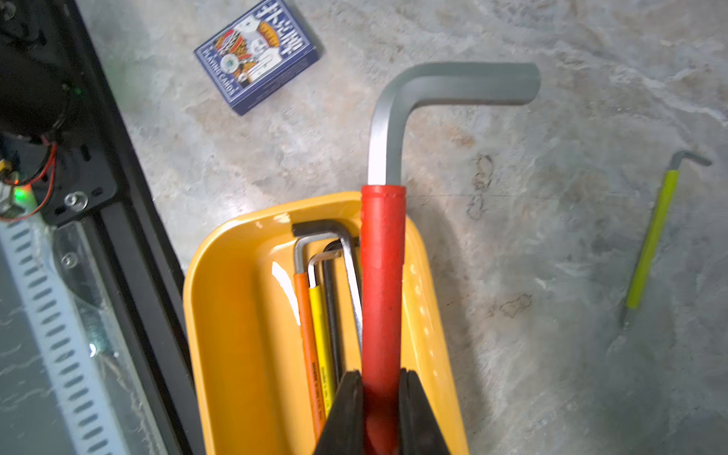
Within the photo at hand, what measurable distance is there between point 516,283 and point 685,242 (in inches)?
6.09

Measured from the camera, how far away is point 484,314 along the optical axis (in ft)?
0.796

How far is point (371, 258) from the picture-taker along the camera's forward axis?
0.088 meters

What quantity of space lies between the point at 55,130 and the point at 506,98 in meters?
0.351

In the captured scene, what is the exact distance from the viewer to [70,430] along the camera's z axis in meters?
0.253

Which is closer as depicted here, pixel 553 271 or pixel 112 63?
pixel 553 271

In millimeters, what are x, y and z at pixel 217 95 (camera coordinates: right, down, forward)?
(-133, -112, 260)

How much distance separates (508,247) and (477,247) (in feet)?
0.090

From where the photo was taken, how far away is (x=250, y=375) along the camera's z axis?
233 millimetres

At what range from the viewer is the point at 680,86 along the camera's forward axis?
243 millimetres

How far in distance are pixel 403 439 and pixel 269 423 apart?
21.9 cm

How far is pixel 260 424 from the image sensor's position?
231 millimetres

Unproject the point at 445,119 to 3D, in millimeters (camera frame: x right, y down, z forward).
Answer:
(75, -91, 251)

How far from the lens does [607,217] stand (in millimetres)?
241

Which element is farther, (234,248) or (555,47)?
(555,47)

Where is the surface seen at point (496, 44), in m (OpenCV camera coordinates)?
(0.121, -0.156, 0.252)

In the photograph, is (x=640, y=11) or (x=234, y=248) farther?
(x=640, y=11)

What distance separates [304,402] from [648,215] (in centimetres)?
34.0

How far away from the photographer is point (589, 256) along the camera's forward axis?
0.790 ft

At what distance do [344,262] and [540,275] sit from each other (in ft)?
0.570

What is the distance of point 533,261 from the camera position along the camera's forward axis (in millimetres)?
243
